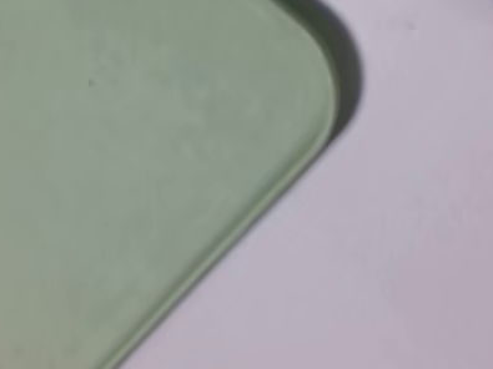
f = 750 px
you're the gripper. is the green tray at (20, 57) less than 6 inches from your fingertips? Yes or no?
No
